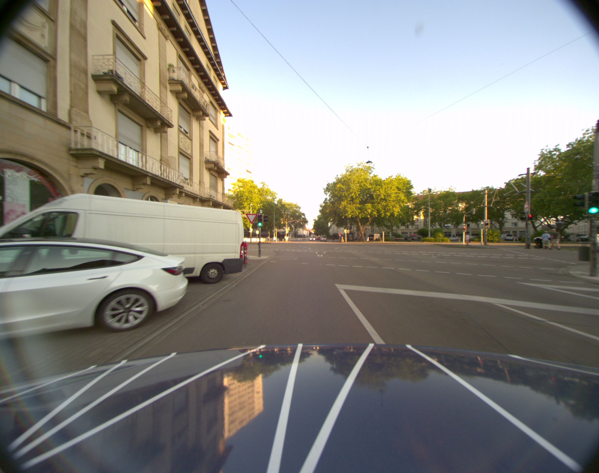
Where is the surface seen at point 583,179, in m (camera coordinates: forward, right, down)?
(33.54, 45.02, -9.41)

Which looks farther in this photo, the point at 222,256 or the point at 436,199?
the point at 436,199

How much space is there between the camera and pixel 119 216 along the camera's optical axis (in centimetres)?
507

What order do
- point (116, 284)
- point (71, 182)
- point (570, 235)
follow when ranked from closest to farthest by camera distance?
point (116, 284) < point (71, 182) < point (570, 235)

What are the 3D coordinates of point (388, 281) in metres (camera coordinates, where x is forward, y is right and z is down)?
(7.61, 3.17, 1.54)

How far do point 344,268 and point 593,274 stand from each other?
1047 centimetres

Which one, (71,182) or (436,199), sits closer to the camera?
(71,182)

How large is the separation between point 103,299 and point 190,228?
3.21 meters

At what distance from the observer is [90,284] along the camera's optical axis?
3.10m

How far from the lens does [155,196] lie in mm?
12610

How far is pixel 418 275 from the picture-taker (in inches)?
342

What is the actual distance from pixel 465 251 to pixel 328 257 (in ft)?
45.0

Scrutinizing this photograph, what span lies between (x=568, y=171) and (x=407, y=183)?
24269mm

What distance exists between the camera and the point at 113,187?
32.4ft

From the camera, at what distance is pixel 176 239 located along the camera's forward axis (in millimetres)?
6169

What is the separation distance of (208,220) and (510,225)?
109153 millimetres

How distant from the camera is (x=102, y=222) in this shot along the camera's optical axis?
4880 millimetres

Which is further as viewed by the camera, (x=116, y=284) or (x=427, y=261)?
(x=427, y=261)

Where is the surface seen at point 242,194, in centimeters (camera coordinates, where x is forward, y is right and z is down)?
(6528, -1815, -1383)

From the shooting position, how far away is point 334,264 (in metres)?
11.9

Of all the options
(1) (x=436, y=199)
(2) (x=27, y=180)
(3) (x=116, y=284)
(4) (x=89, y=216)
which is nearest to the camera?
(3) (x=116, y=284)

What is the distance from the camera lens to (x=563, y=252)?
56.8 ft

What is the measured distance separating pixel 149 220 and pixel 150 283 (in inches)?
104
